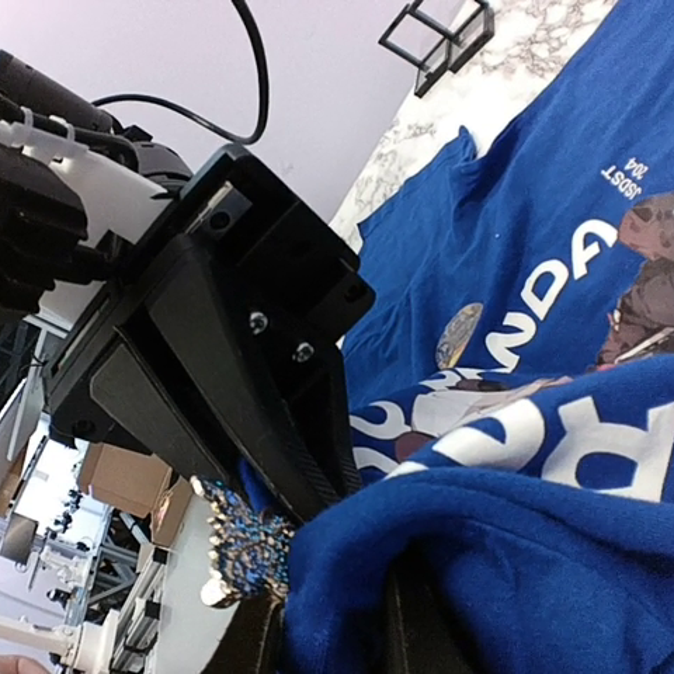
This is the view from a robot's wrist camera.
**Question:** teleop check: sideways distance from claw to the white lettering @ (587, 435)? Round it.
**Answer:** Right 5 centimetres.

